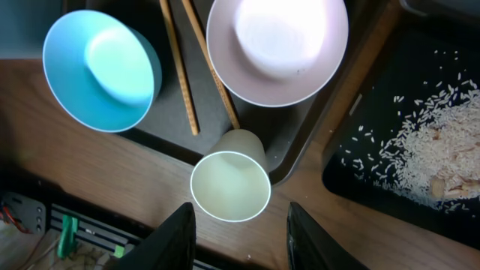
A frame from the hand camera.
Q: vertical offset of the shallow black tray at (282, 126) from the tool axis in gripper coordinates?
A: 3.8 cm down
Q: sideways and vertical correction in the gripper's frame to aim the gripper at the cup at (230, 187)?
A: 0.9 cm left; 9.6 cm down
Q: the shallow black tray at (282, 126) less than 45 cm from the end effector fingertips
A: Yes
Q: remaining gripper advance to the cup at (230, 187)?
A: 15.0 cm
